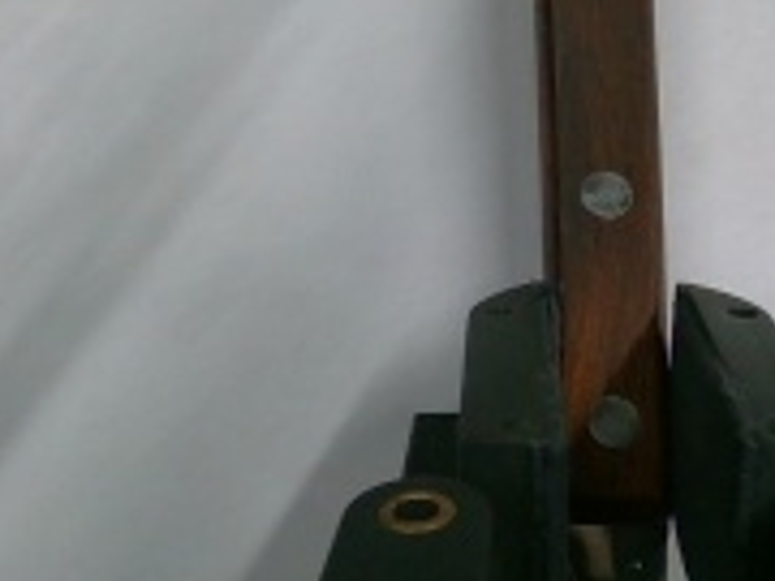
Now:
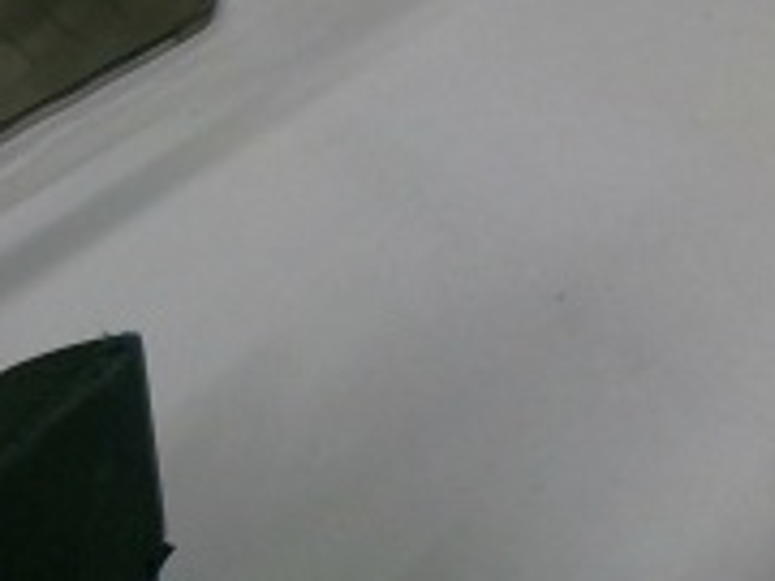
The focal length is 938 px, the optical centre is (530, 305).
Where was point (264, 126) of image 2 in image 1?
[103, 305]
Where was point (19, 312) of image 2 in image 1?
out of view
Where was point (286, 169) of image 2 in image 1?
[157, 375]
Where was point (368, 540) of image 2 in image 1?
out of view
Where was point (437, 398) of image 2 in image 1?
out of view
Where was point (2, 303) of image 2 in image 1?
out of view
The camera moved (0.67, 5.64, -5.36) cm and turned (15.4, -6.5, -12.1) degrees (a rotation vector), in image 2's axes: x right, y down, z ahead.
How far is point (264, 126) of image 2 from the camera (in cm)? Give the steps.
Same point in image 1: (103, 305)
Lens distortion: small
Corrected for the turn = (103, 305) rotated by (-15.4, 6.5, 12.1) degrees = (200, 477)
Disparity in y = 477 - 126 = 351 px
Pixels from centre = 477 - 305 = 172 px
Depth = (focal length * move down - pixels from centre * move ahead) / disparity = (938 * 5.64 - 172 * (-5.36)) / 351 = (5290.32 - (-921.92)) / 351 = 6212.24 / 351 = 17.7 cm
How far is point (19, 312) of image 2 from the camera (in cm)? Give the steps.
Same point in image 1: out of view, so can't triangulate
Depth by eye: about 14.9 cm
